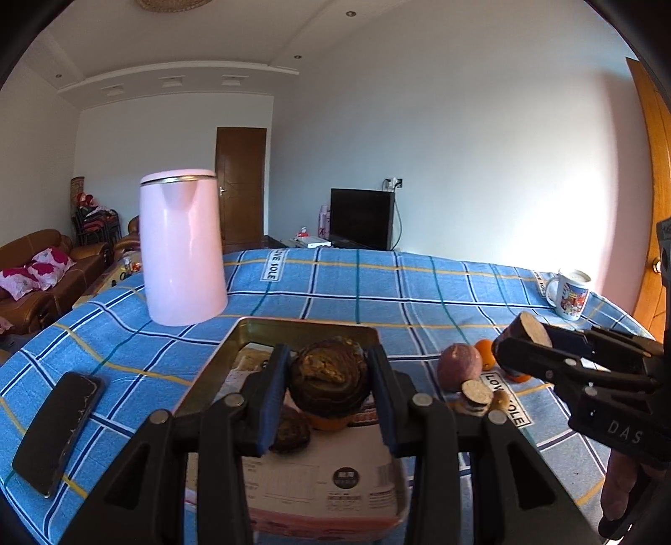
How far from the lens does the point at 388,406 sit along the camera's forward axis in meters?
0.077

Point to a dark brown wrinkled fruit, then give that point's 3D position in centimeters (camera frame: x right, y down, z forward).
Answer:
(329,380), at (0.1, 3.8, 9.9)

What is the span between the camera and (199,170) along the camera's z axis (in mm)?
285

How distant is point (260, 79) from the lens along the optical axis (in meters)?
2.877

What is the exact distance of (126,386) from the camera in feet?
0.617

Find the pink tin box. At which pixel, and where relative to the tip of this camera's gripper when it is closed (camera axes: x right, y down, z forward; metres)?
(235, 356), offset (-0.099, 0.040, 0.125)

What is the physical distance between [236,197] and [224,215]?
1.185 ft

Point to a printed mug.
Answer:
(570,294)

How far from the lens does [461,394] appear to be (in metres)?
0.191

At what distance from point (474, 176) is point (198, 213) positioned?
1.460 metres

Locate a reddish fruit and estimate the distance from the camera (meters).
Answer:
[459, 366], 0.210 meters

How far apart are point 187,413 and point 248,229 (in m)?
4.489

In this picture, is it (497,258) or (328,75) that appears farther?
(328,75)

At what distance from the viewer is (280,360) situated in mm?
103

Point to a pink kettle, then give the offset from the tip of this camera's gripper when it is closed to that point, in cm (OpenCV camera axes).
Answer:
(180, 252), offset (-19.5, -8.1, 16.8)

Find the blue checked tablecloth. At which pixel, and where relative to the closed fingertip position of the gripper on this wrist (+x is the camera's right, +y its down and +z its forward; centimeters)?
[378,289], offset (8.8, -3.0, 31.3)

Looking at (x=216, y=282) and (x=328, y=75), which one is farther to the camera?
(x=328, y=75)

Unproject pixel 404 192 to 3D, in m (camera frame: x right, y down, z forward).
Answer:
(0.549, -0.678, 1.689)

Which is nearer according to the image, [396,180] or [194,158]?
[396,180]

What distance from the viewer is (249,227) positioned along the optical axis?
4.309 metres

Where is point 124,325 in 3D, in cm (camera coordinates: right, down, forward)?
(-30.0, 5.6, 28.7)

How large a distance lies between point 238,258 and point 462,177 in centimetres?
138.1

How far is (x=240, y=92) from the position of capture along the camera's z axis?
10.641 feet
